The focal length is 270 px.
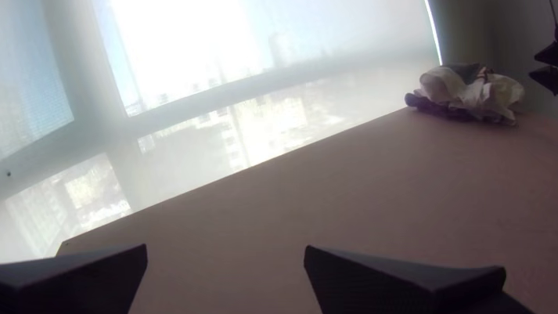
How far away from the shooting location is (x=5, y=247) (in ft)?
1.462

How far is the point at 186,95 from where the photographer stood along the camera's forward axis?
63.4 centimetres

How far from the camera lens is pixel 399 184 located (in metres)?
0.343

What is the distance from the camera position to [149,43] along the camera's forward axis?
1.864 ft

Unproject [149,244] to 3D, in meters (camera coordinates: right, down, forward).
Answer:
(-0.174, 0.119, 0.323)

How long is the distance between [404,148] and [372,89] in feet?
1.689

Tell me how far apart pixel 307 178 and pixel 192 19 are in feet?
1.638

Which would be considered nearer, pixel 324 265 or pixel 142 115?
pixel 324 265

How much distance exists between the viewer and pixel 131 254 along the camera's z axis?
0.080 meters

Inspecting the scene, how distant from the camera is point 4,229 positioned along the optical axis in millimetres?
441

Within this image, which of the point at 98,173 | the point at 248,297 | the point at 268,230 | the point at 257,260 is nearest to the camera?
the point at 248,297

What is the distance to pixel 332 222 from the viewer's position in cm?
30.0

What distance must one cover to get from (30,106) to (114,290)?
690 millimetres

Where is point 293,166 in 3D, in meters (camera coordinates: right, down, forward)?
(0.025, 0.016, 0.472)

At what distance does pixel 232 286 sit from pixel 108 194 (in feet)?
1.728

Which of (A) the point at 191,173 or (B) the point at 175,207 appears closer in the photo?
(B) the point at 175,207

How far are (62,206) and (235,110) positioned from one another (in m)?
0.536

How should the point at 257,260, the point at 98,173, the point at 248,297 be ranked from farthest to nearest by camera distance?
the point at 98,173 → the point at 257,260 → the point at 248,297

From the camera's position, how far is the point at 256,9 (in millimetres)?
670

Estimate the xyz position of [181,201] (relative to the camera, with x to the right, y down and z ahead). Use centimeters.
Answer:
(-16.3, 7.5, 43.1)

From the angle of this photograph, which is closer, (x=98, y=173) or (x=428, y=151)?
(x=428, y=151)

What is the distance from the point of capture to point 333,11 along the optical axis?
774 mm

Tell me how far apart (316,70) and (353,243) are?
2.065 ft
